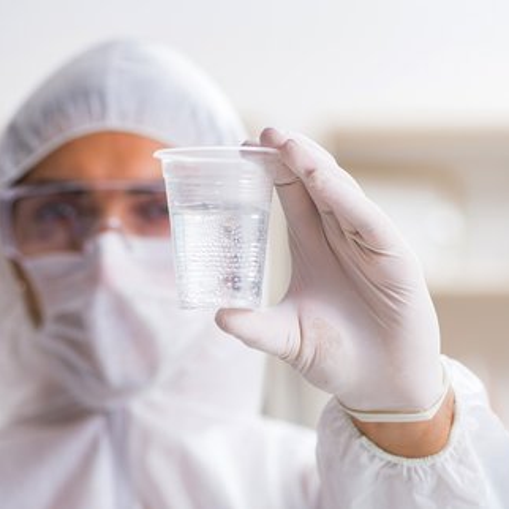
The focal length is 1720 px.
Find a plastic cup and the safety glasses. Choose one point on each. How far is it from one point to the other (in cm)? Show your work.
Plastic cup: pixel (218, 222), depth ≈ 104.1 cm
Safety glasses: pixel (79, 214), depth ≈ 147.9 cm
Offset in the image plane ≈ 16.0 cm
Depth offset = 147.9 - 104.1 = 43.8 cm
Straight-line distance = sqrt(offset in the image plane^2 + depth offset^2) = sqrt(16.0^2 + 43.8^2) = 46.6 cm
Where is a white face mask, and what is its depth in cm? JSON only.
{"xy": [111, 318], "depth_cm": 147.3}
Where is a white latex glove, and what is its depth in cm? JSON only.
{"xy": [346, 293], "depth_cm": 110.9}
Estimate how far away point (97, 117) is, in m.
1.521
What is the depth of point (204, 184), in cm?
103.6
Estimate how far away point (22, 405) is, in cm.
158.4
